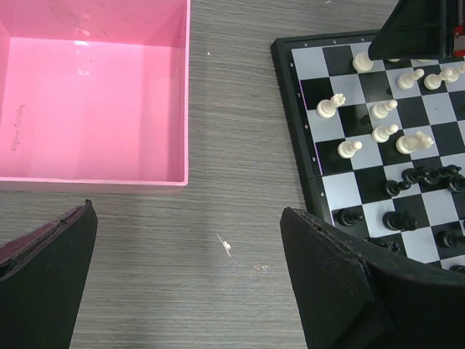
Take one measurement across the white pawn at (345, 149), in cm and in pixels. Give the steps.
Real size ~ 1.8 cm
Opposite edges: (338, 149), (359, 149)
Size in the image = 359 - 338 = 21 px
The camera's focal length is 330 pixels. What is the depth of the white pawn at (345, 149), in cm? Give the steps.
Distance from the camera = focal length * real size / size in the image = 330 * 1.8 / 21 = 28.3 cm
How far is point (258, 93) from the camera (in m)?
0.325
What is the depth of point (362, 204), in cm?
30.0
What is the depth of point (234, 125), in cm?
31.6
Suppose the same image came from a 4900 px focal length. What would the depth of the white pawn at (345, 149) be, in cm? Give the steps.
Distance from the camera = focal length * real size / size in the image = 4900 * 1.8 / 21 = 420.0 cm
